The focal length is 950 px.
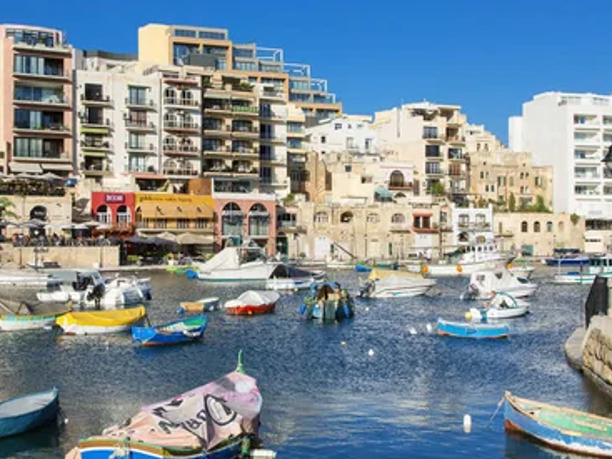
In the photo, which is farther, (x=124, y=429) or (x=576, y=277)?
(x=576, y=277)

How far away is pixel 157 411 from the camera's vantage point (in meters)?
20.4

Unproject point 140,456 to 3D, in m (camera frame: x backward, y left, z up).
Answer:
(-18.60, 3.24, -4.45)

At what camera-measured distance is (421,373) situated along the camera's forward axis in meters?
33.2

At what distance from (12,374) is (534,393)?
1697cm

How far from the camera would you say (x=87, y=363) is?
113 feet

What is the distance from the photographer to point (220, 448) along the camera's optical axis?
20218 mm

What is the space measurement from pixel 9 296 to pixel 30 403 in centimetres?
3449

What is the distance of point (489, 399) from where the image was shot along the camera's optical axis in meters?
28.4

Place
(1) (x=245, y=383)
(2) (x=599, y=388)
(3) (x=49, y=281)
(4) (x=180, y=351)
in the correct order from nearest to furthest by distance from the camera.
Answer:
(1) (x=245, y=383) → (2) (x=599, y=388) → (4) (x=180, y=351) → (3) (x=49, y=281)

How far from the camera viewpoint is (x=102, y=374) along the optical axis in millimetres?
31912

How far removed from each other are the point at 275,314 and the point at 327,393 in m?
22.2

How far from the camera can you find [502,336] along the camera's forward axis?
1647 inches

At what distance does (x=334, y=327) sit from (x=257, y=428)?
76.4 feet

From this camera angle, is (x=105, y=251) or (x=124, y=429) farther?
(x=105, y=251)

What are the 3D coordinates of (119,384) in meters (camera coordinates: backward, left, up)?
(-30.03, 5.93, -4.93)

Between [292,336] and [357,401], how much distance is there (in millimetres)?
14695

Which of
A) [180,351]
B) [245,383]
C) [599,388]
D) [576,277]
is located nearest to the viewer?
[245,383]

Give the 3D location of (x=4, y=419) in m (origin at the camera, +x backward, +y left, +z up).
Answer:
(-22.42, 7.19, -4.53)

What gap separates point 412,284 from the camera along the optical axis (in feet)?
204

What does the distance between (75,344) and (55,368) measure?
5.77 m

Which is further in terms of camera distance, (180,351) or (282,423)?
(180,351)

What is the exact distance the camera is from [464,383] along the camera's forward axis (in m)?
31.3
